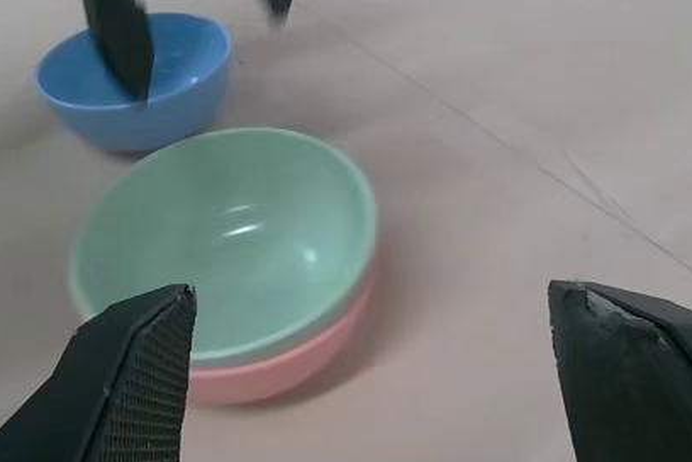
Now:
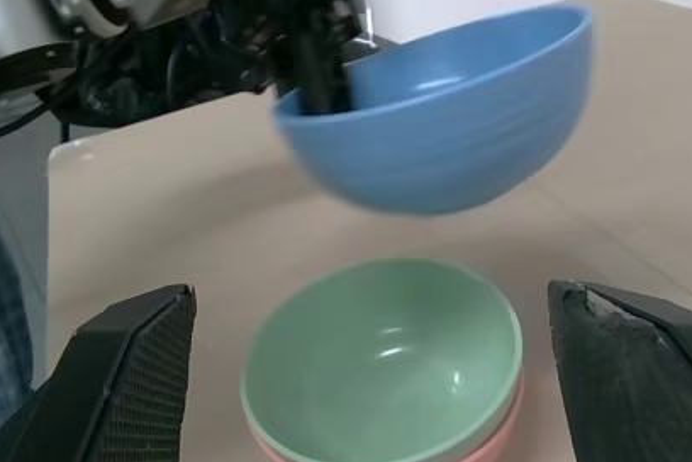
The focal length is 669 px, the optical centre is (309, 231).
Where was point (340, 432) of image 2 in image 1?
hidden
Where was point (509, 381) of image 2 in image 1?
[359, 246]
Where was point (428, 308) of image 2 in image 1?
[276, 182]
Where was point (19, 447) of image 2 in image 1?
on the gripper
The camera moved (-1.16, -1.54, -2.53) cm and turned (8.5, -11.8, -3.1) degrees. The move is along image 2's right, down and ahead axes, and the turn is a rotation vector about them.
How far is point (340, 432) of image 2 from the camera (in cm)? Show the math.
In image 1: hidden, so can't triangulate
Depth ≈ 34.1 cm
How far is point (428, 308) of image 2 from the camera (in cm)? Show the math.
In image 1: (276, 182)
Lens distortion: small
Corrected for the turn = (276, 182) rotated by (-8.5, 11.8, 3.1) degrees = (415, 284)
Parallax in y = 284 - 308 = -24 px
Pixels from centre = 284 - 231 = 53 px
Depth = (focal length · move down - pixels from centre · move ahead) / parallax = (669 · (-1.54) - 53 · (-2.53)) / (-24) = (-1030.26 - (-134.09)) / (-24) = -896.17 / (-24) = 37.3 cm
